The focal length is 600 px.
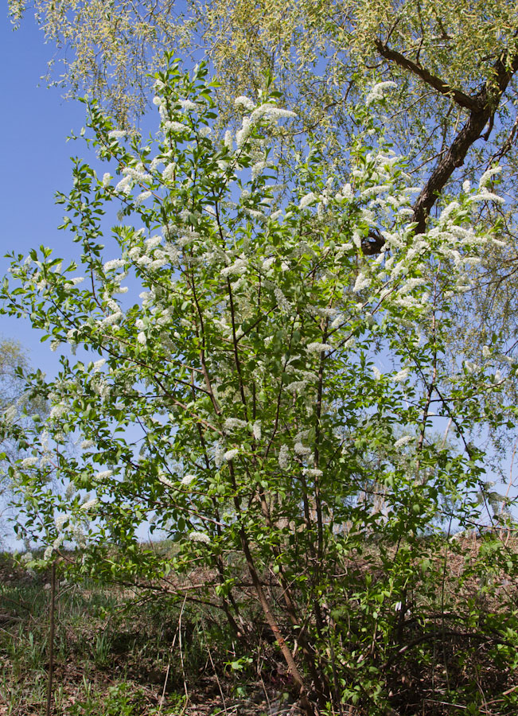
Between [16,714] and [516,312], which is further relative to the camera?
[516,312]

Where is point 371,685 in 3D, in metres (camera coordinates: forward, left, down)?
(2.42, -0.45, 1.32)

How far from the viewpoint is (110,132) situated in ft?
8.90

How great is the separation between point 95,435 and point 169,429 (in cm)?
33

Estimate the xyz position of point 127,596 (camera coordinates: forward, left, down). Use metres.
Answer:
(4.73, 1.04, 1.88)

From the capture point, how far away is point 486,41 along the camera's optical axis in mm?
4988

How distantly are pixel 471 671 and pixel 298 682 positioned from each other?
1073 mm

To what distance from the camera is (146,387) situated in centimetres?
289

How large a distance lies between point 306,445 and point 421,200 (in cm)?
440

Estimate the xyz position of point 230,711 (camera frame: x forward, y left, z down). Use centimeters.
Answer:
(305, 15, 180)

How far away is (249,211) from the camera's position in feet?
7.72

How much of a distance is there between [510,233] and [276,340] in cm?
515

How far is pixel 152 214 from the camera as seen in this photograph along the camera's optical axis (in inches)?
102

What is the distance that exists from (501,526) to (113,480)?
6.11 ft

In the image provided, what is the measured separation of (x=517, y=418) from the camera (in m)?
2.97

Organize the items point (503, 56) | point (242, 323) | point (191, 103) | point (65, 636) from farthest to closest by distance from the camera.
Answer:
point (503, 56)
point (65, 636)
point (242, 323)
point (191, 103)

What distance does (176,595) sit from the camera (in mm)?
2805

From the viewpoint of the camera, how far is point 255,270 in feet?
8.14

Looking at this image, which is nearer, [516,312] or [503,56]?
[503,56]

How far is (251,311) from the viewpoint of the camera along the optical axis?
128 inches

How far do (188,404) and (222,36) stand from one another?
485 cm

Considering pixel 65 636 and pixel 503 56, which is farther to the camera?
pixel 503 56

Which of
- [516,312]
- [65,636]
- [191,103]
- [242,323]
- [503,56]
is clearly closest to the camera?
[191,103]
